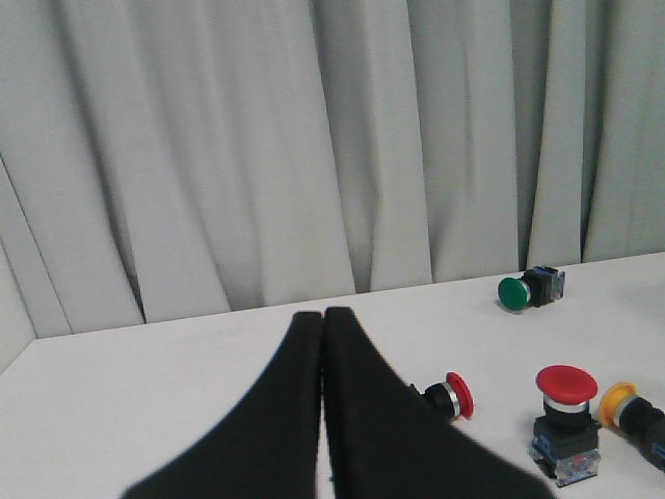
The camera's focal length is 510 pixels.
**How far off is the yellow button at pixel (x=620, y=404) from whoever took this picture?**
The yellow button at pixel (x=620, y=404) is at a depth of 15.2 inches.

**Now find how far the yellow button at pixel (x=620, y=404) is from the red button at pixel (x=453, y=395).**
distance from the red button at pixel (x=453, y=395) to the yellow button at pixel (x=620, y=404) is roughly 4.8 inches

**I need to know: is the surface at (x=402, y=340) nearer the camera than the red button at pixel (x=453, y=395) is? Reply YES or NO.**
NO.

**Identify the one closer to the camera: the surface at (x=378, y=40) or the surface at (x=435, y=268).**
For the surface at (x=378, y=40) versus the surface at (x=435, y=268), closer to the camera is the surface at (x=378, y=40).

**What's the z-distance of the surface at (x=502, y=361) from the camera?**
The camera is separated from the surface at (x=502, y=361) by 19.8 inches.

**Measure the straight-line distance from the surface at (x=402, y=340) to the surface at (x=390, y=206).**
The distance of the surface at (x=402, y=340) from the surface at (x=390, y=206) is about 6.3 inches.

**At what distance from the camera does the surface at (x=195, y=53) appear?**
The distance between the lens and the surface at (x=195, y=53) is 21.7 inches.

